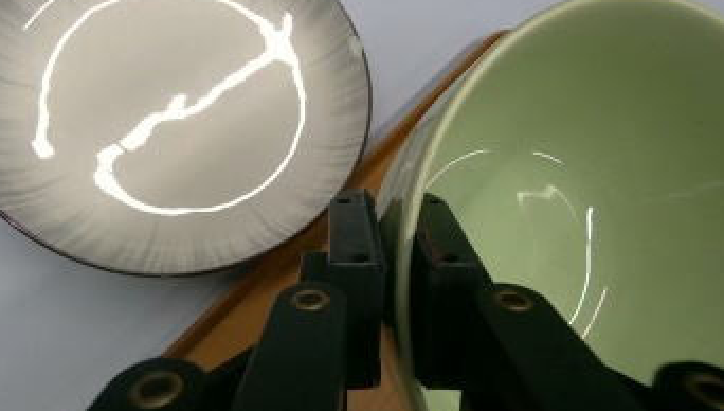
For this photo, is the green bowl at (x=608, y=195) or the grey ribbed plate at (x=153, y=111) closer to the camera?
=> the green bowl
For pixel (x=576, y=102) and pixel (x=278, y=58), whose distance to the camera is larger?
=> pixel (x=278, y=58)
Say the depth of pixel (x=170, y=384). (in centimeters) A rough figure will do.
=> 6 centimetres
Of pixel (x=115, y=147) and pixel (x=437, y=212), which sits deeper in the scene?
=> pixel (x=115, y=147)
Where along the depth axis is pixel (x=9, y=24), counting from the camera? (in centimeters) A rough figure will do.
=> 24 centimetres
